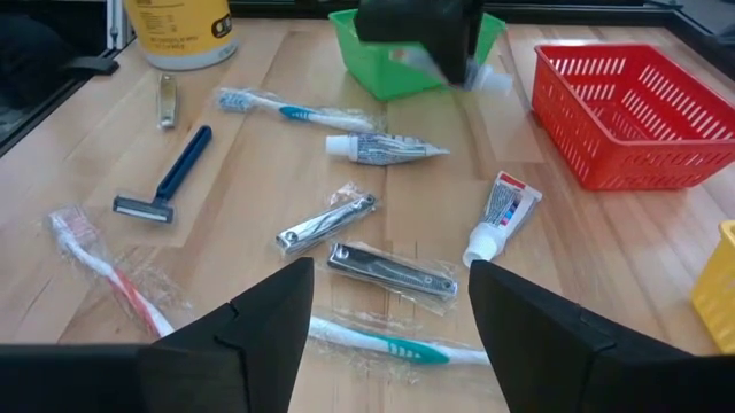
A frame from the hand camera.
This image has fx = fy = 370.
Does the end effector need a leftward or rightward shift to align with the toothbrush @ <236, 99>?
left
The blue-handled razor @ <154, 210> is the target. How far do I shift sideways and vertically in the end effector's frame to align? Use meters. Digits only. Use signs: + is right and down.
-0.16, 0.04
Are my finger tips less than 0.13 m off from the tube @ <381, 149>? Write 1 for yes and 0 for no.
0
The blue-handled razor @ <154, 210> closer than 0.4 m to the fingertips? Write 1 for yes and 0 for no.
1
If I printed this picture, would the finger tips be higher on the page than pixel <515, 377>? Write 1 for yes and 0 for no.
1
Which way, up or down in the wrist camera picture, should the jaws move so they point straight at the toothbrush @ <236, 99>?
up
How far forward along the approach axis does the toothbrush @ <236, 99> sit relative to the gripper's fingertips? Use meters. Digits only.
0.28
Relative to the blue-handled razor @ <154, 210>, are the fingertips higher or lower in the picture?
lower
